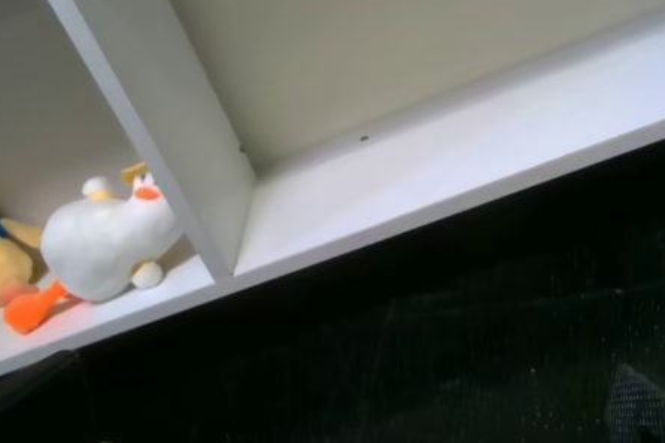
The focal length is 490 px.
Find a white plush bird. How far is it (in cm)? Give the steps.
Pixel: (109, 234)
Edge pixels: (67, 204), (102, 300)
Apparent span = √((102 - 67)² + (300 - 204)²) = 102 px
Real span ≈ 7.4 cm
Distance from the camera = focal length × real span / apparent span = 490 × 7.4 / 102 = 35.5 cm
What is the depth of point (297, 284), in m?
0.447
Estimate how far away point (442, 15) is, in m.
0.451
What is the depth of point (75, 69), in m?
0.417
